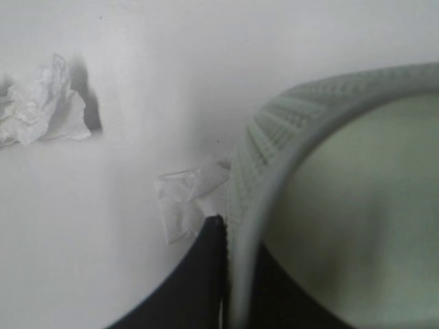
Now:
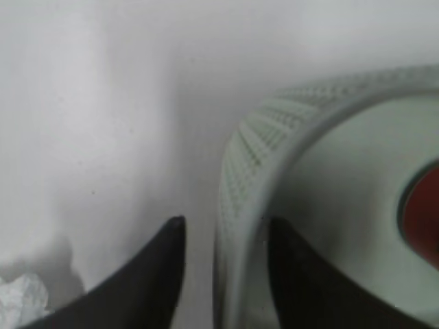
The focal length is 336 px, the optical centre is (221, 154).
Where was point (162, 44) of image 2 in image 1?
out of view
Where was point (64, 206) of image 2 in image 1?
[81, 23]
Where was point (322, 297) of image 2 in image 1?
on the gripper
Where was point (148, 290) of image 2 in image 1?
on the gripper
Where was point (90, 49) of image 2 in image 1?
out of view
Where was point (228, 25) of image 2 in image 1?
out of view
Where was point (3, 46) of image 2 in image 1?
out of view
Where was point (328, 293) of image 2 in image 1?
on the gripper
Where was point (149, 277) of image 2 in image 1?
on the gripper
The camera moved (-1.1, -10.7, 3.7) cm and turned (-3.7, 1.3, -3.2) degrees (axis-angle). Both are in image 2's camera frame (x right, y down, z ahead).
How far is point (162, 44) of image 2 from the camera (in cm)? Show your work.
In image 1: out of view, so can't triangulate
Estimated depth ≈ 12.8 cm
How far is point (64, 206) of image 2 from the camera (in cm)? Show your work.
In image 1: (81, 23)
Lens distortion: small
With the camera's turn undone = (81, 23) rotated by (3.7, -1.3, 3.2) degrees = (76, -12)
Shift in y = -12 - 206 = -218 px
Pixels from centre = -12 - 154 = -166 px
Depth = (focal length * move down - pixels from centre * move ahead) / shift = (336 * (-10.7) - (-166) * 3.7) / (-218) = (-3595.2 - (-614.2)) / (-218) = -2981 / (-218) = 13.7 cm
